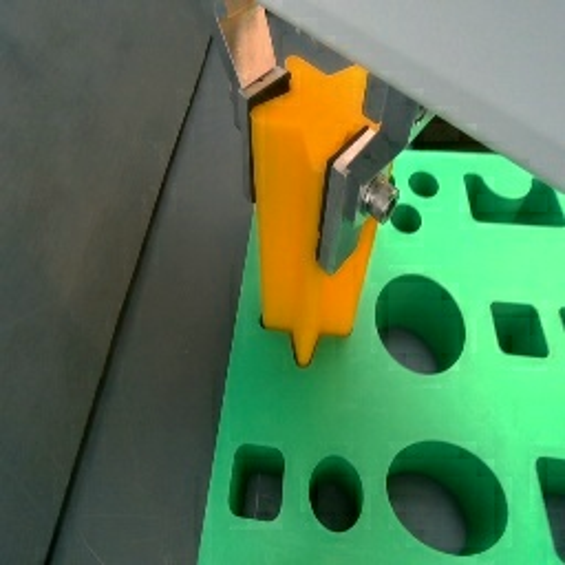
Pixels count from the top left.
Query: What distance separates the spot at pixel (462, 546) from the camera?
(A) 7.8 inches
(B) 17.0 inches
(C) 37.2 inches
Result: A
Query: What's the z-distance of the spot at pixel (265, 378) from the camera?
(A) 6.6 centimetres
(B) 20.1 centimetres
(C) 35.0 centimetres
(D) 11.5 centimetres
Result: B
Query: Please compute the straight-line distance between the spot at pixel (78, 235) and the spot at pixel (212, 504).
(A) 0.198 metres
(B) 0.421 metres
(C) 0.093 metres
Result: A
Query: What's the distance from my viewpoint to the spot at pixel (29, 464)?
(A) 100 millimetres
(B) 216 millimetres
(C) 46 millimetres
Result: B
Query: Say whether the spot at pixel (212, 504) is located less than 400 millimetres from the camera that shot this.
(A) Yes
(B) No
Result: A
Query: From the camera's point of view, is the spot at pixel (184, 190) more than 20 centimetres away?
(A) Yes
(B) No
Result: A
